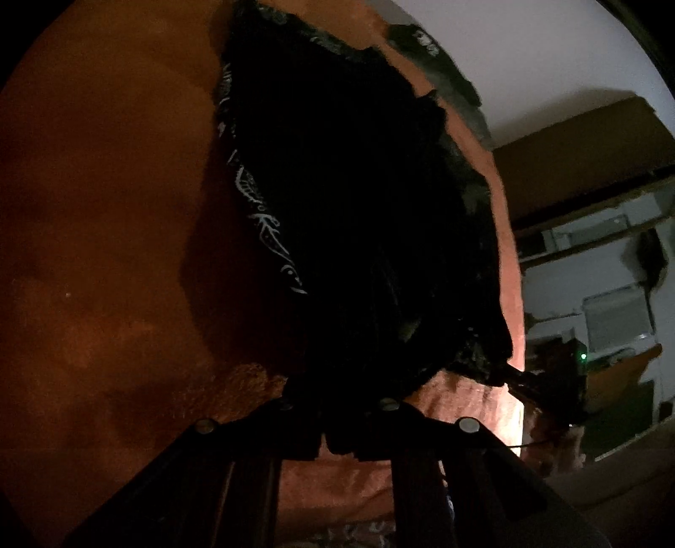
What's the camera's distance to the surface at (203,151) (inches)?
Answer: 5.6 inches.
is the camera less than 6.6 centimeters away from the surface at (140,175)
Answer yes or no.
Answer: No.
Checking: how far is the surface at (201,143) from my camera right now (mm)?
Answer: 141 millimeters.
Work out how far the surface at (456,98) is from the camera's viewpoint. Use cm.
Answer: 60.0 centimeters.
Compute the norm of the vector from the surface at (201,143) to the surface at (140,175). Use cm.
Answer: 4.9 centimeters.
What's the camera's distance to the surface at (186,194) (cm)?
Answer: 13.1 centimeters.
